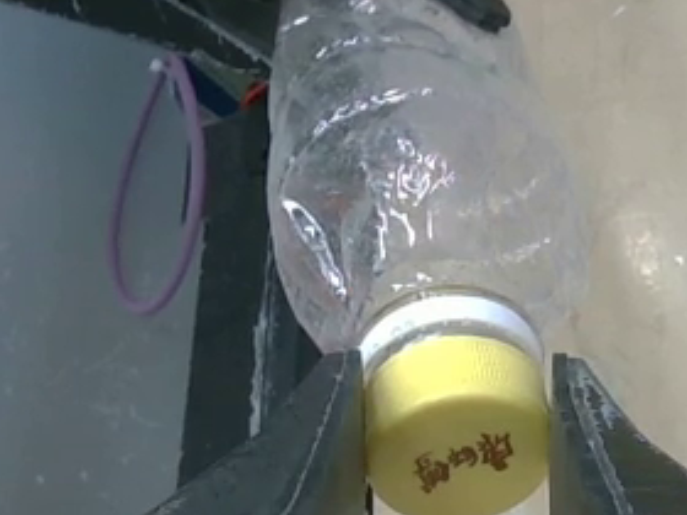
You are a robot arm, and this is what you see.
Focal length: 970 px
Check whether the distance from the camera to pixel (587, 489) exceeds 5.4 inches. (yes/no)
No
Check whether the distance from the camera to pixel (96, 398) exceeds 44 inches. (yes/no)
No
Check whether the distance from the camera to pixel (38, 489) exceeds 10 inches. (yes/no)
Yes
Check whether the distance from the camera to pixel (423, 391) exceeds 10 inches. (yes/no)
No
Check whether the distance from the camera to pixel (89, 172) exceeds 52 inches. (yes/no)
No
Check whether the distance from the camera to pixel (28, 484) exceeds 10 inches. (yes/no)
Yes
